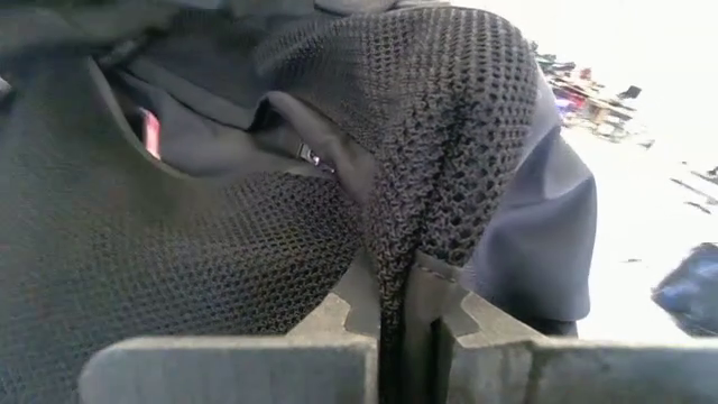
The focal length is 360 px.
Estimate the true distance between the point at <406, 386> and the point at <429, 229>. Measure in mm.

roughly 35 mm

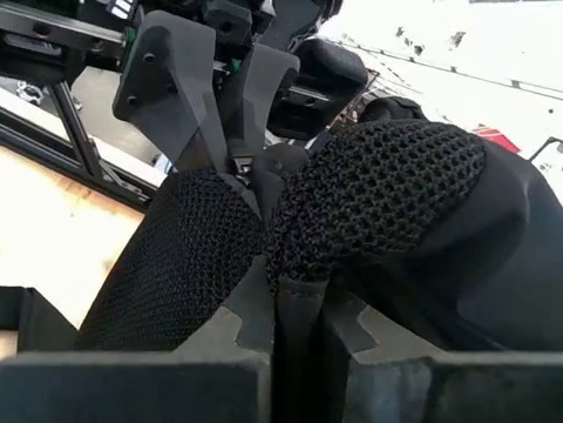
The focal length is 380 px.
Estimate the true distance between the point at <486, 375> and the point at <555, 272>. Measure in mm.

roughly 97 mm

